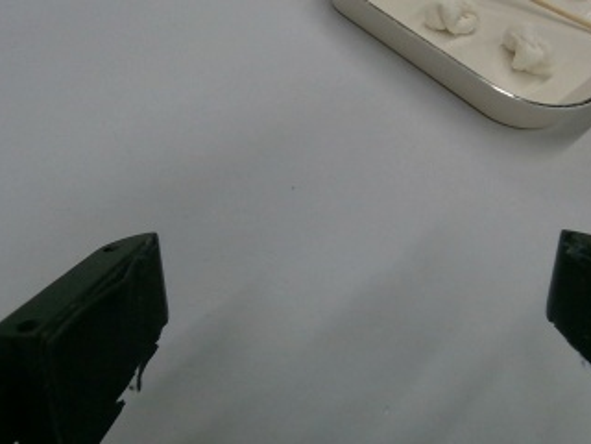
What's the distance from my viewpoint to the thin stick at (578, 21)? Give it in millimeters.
I'd say 207 mm.
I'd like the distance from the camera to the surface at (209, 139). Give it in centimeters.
The depth is 16.0 cm.
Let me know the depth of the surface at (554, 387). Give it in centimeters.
Roughly 11.3 cm.
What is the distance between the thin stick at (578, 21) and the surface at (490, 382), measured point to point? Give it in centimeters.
approx 20.5 cm
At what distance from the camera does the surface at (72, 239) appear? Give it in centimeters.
The depth is 13.6 cm.
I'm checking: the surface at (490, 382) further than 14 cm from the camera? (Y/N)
N
